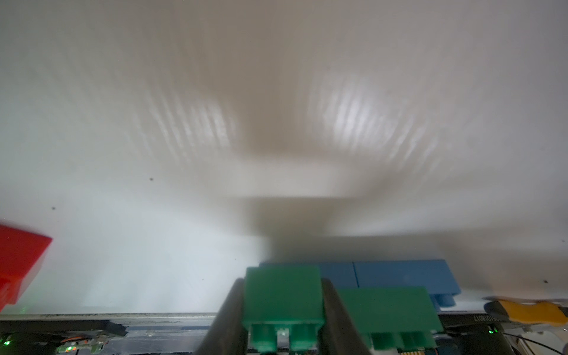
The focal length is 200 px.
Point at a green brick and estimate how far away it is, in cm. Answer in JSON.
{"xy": [282, 290], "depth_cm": 7.4}
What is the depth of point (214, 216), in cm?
8.9
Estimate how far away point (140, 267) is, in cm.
13.0
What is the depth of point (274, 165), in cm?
6.7
